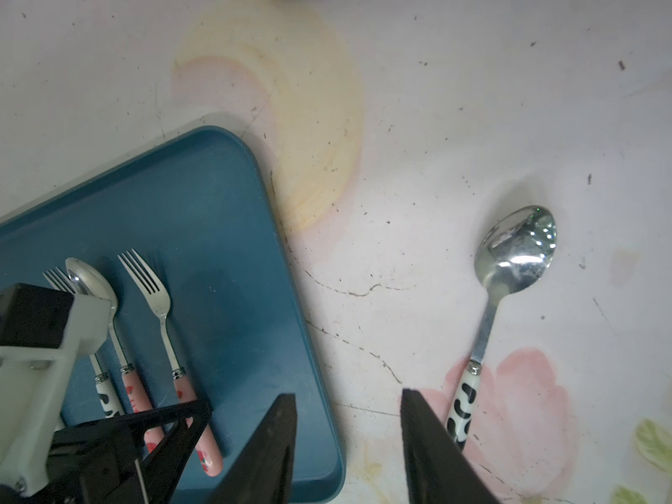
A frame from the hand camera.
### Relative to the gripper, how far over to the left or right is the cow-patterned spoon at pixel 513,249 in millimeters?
Right: 87mm.

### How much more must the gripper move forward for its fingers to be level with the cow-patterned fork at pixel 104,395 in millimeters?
105mm.

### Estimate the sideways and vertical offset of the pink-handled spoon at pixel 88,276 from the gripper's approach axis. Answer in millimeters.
Left: 209mm, down: 33mm.

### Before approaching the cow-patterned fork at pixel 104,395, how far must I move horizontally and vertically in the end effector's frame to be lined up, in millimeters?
Left: 216mm, down: 134mm.

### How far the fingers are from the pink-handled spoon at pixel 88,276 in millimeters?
248mm.

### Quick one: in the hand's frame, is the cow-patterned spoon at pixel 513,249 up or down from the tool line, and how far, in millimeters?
Up: 21mm.

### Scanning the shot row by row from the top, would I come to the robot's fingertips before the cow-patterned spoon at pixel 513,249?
No.

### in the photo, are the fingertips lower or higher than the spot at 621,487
Higher.

